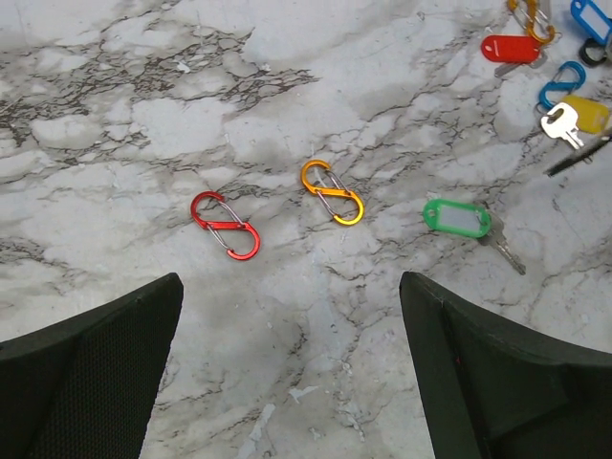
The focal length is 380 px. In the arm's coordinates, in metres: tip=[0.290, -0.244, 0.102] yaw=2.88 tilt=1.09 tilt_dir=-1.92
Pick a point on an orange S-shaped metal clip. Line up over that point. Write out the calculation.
Orange S-shaped metal clip: pixel (340, 191)
Spot straight below the gripper: (273, 293)
Gap right in the image ≈ 0.042 m
Gap up in the image ≈ 0.066 m
Image right, in the arm's axes = (cos(yaw), sin(yaw)) = (cos(2.88), sin(2.88)) = (-0.966, 0.259)
Image up, in the arm's axes = (-sin(yaw), cos(yaw)) = (-0.259, -0.966)
Move = gap right × image right + gap up × image up = 0.042 × (-0.966, 0.259) + 0.066 × (-0.259, -0.966) = (-0.058, -0.053) m
Target = tip + move = (0.290, -0.244) + (-0.058, -0.053) = (0.232, -0.297) m
Length of the move = √((-0.058)² + (-0.053)²) = 0.079 m
Lined up to begin with (within 0.02 m)? 0.079 ≥ 0.02, so no
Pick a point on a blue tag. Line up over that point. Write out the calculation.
Blue tag: pixel (598, 24)
Spot straight below the gripper: (273, 293)
Gap right in the image ≈ 0.259 m
Gap up in the image ≈ 0.216 m
Image right, in the arm's axes = (cos(yaw), sin(yaw)) = (cos(2.88), sin(2.88)) = (-0.966, 0.259)
Image up, in the arm's axes = (-sin(yaw), cos(yaw)) = (-0.259, -0.966)
Move = gap right × image right + gap up × image up = 0.259 × (-0.966, 0.259) + 0.216 × (-0.259, -0.966) = (-0.306, -0.142) m
Target = tip + move = (0.290, -0.244) + (-0.306, -0.142) = (-0.016, -0.386) m
Length of the move = √((-0.306)² + (-0.142)²) = 0.337 m
Lined up to begin with (within 0.02 m)? 0.337 ≥ 0.02, so no
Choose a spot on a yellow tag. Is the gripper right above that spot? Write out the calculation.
Yellow tag: pixel (594, 115)
Spot straight below the gripper: (273, 293)
Gap right in the image ≈ 0.248 m
Gap up in the image ≈ 0.138 m
Image right, in the arm's axes = (cos(yaw), sin(yaw)) = (cos(2.88), sin(2.88)) = (-0.966, 0.259)
Image up, in the arm's axes = (-sin(yaw), cos(yaw)) = (-0.259, -0.966)
Move = gap right × image right + gap up × image up = 0.248 × (-0.966, 0.259) + 0.138 × (-0.259, -0.966) = (-0.275, -0.069) m
Target = tip + move = (0.290, -0.244) + (-0.275, -0.069) = (0.015, -0.313) m
Length of the move = √((-0.275)² + (-0.069)²) = 0.284 m
Lined up (within 0.02 m)? 0.284 ≥ 0.02, so no
